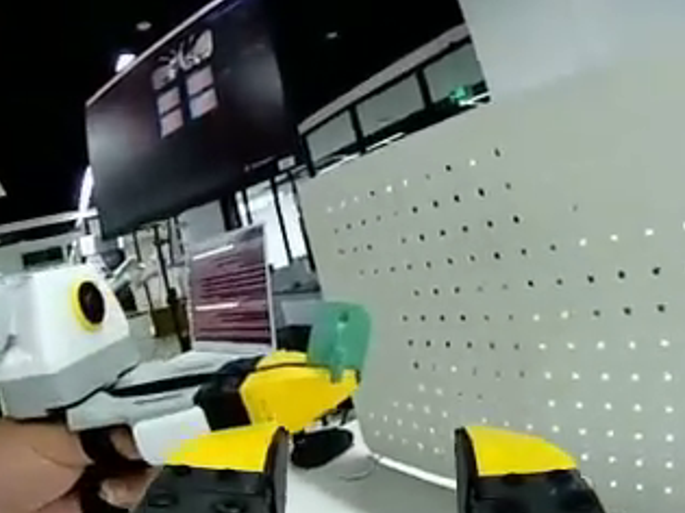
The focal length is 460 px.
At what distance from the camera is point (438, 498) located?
1.453 feet

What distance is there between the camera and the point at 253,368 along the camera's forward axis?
8.00 inches

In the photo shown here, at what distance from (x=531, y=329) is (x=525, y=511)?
0.297 meters

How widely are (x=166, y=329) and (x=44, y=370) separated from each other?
4.702 meters

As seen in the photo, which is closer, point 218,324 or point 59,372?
point 59,372

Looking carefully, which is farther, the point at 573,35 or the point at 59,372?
the point at 573,35

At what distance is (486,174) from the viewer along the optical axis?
0.339 meters

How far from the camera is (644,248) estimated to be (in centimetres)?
25.1

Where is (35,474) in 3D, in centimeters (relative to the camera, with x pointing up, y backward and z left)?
(-10.7, -16.5, 14.5)

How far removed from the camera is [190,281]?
103.9 centimetres

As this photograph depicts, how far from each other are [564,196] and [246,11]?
24.73 inches

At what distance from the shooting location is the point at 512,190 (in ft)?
1.064

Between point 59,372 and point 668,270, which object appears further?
point 668,270

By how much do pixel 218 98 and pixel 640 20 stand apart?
253.3 centimetres

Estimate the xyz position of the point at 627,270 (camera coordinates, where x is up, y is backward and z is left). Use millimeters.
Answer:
(-13, -264, -188)

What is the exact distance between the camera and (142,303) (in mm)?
4582

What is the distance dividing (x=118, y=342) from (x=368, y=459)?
0.448m

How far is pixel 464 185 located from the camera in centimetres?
35.8

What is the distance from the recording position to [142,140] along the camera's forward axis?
85.7cm

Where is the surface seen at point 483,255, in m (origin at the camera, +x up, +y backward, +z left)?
(0.000, -0.361, -0.114)

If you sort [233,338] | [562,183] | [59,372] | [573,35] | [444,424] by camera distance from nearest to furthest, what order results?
[59,372] → [562,183] → [444,424] → [233,338] → [573,35]

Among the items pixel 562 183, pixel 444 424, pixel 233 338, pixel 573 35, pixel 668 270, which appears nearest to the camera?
pixel 668 270

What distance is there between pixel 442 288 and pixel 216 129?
1.707 ft
